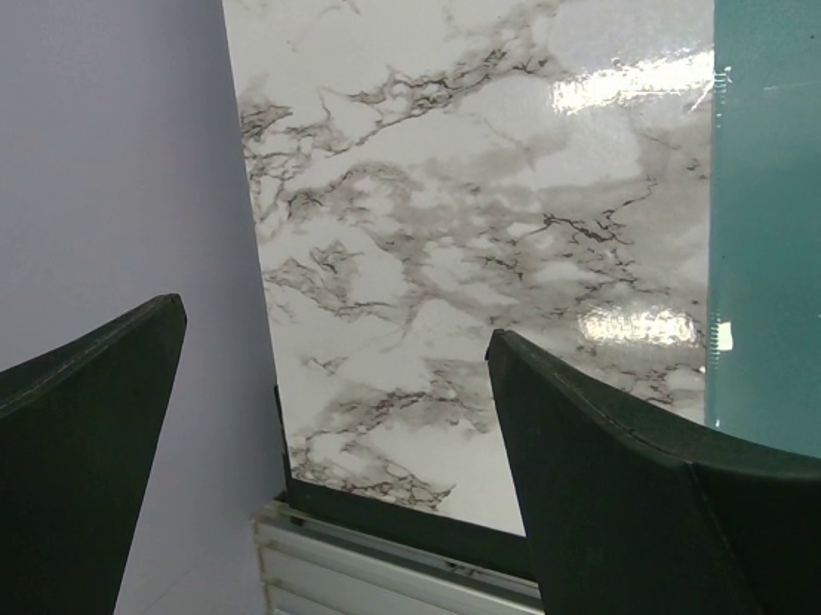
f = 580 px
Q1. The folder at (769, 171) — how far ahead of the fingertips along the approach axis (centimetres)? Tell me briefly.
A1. Still 7.6 centimeters.

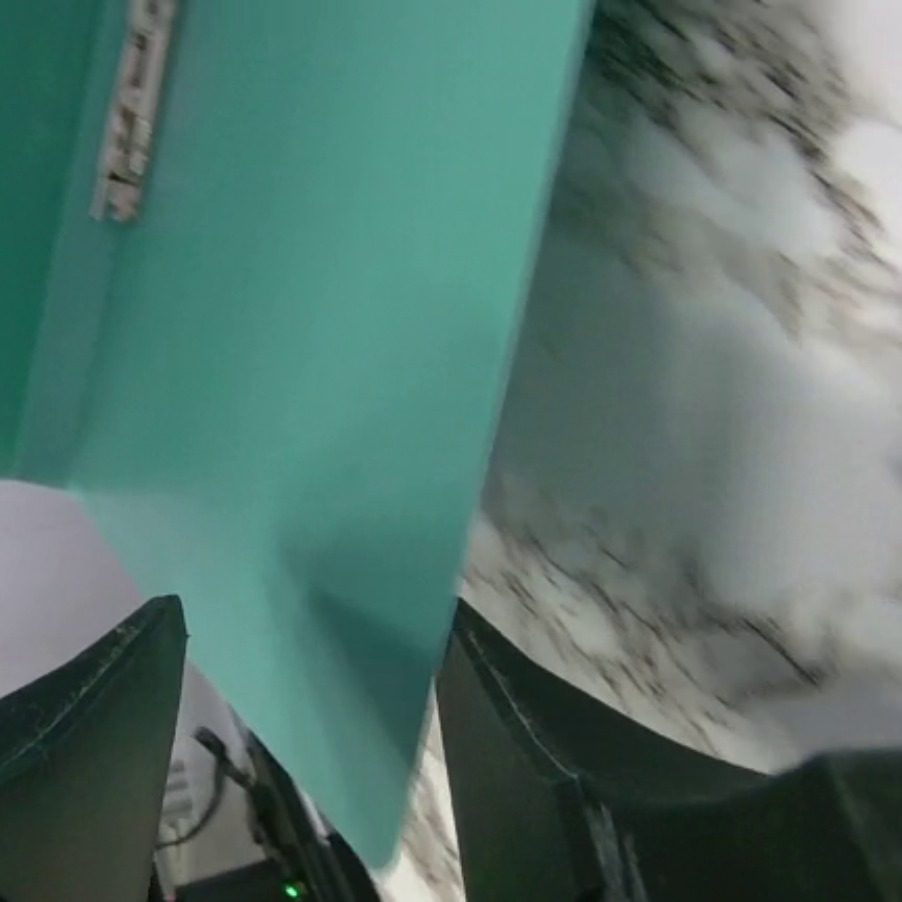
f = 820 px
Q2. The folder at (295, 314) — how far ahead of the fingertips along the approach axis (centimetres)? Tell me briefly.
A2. Still 6.1 centimeters.

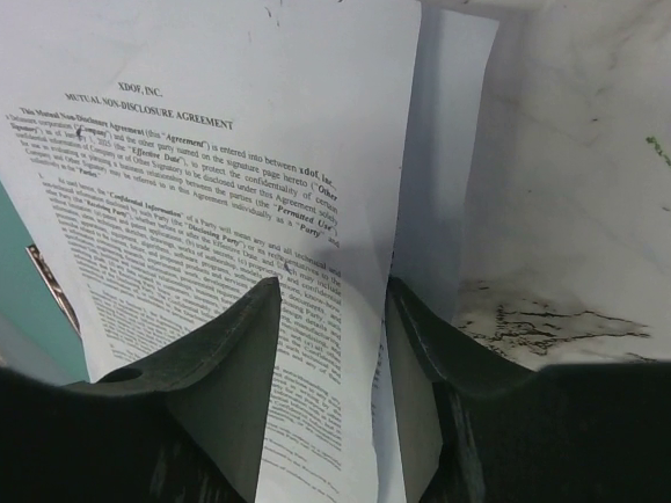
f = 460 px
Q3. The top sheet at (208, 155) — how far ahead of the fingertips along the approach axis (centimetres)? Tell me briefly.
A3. Still 3.8 centimeters.

